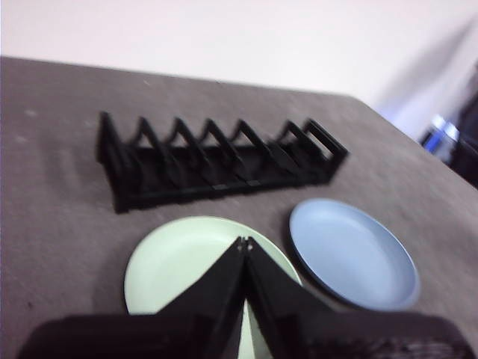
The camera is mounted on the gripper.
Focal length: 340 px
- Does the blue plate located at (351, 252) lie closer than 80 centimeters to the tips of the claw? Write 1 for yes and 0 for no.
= 1
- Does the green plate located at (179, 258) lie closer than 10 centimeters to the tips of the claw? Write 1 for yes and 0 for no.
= 0
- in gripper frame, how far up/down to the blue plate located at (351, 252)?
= down: 21.5 centimeters
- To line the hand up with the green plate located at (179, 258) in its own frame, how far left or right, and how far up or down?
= left: 7.7 centimeters / down: 15.7 centimeters
